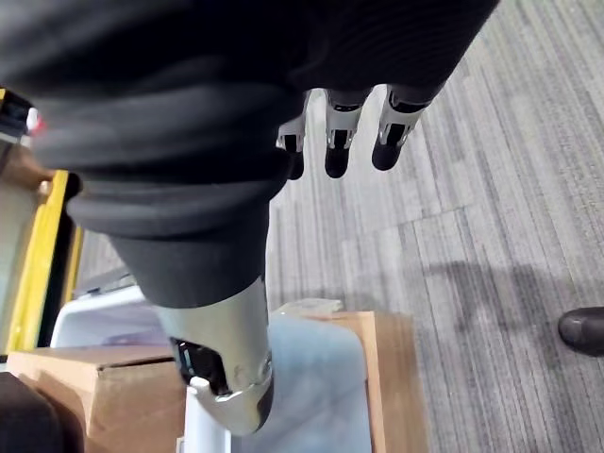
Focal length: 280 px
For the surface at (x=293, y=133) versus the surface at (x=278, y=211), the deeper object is the surface at (x=278, y=211).
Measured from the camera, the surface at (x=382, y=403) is 17 inches away.
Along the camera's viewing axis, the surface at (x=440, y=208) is 24 inches out.
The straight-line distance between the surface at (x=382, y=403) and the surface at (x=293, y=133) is 17 inches.
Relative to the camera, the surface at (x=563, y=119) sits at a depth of 20 inches.
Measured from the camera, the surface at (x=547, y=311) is 18 inches away.
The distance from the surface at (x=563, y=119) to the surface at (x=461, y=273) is 13 inches.
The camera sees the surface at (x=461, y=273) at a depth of 22 inches.
